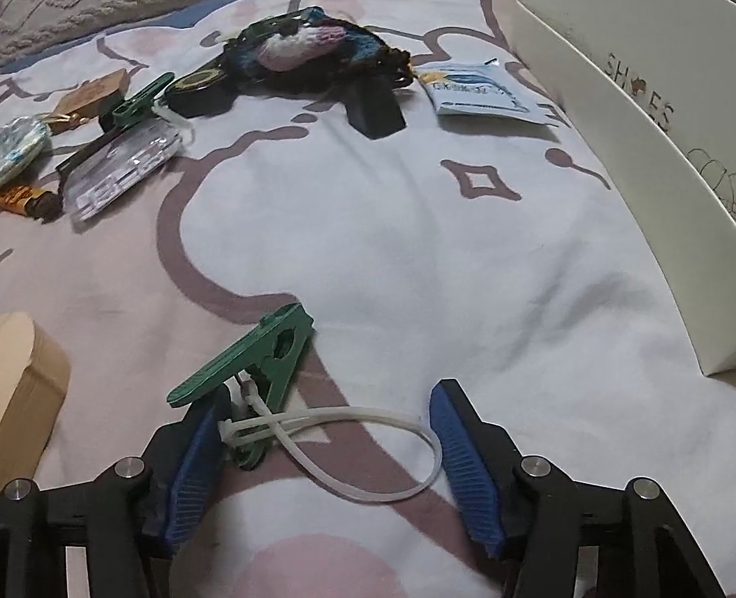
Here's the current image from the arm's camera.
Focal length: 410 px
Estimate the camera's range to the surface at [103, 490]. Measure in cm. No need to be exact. 6 cm
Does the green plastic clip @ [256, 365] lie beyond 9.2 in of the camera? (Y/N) N
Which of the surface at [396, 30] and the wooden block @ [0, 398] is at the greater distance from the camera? the surface at [396, 30]
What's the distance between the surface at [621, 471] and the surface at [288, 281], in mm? 125 mm
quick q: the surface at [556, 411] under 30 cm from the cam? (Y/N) Y
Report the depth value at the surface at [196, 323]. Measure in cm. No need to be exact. 13 cm
